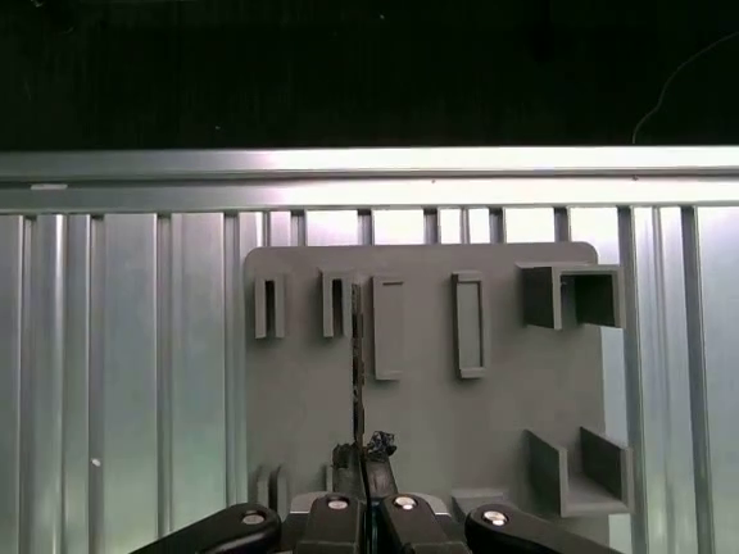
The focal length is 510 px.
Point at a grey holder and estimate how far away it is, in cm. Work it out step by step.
Position in the image: (598, 486)
Edges: (529, 475), (631, 468)
Size in the image = √((631 − 529)² + (475 − 468)²) = 102 px
Physical size ≈ 5.2 cm
Depth = focal length × physical size / size in the image = 510 × 5.2 / 102 = 26.0 cm
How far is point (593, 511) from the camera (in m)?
0.253
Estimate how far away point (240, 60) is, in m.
1.097
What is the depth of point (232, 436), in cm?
29.4
